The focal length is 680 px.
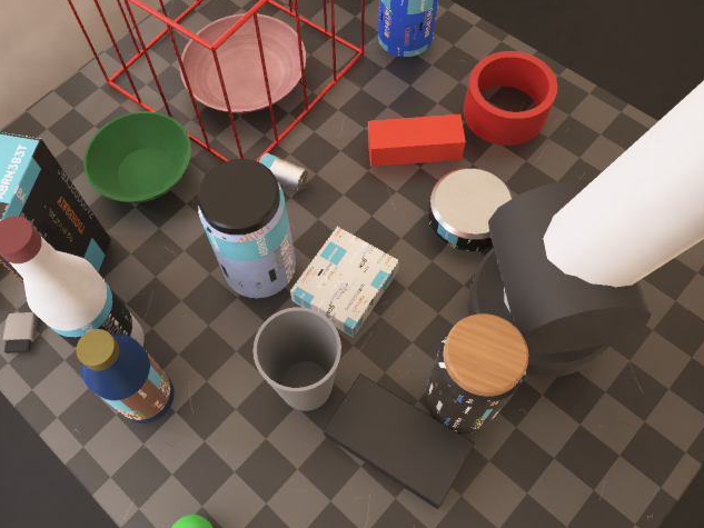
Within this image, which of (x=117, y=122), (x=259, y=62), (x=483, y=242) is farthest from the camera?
(x=259, y=62)

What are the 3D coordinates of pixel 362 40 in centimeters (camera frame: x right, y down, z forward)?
(1.2, -26.5, 81.2)

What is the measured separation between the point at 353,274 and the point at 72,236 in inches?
10.82

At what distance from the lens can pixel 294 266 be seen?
0.694 meters

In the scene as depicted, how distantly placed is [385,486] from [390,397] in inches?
3.10

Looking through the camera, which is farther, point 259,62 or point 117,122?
point 259,62

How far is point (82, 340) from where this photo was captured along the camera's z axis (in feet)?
1.714

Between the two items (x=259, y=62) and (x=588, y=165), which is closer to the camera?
(x=588, y=165)

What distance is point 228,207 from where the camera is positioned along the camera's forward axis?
1.870 feet

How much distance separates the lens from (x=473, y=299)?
25.99 inches

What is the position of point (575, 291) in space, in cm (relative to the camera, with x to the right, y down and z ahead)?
(17.3, 2.2, 54.3)

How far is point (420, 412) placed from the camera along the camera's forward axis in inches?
24.46

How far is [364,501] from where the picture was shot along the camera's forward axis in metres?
0.610

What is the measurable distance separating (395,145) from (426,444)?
31.5 centimetres

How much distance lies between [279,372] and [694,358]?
1.288ft

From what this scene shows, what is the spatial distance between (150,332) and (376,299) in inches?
9.08

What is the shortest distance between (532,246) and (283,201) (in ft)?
0.699

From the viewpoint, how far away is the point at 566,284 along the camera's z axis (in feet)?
1.797

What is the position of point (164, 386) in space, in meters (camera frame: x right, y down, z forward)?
(-0.173, 0.113, 0.617)

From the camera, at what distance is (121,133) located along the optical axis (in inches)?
30.02

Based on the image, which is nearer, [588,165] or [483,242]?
[483,242]

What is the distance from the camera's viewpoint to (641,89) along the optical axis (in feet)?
5.717

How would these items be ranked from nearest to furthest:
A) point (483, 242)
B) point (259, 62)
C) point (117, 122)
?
point (483, 242) → point (117, 122) → point (259, 62)
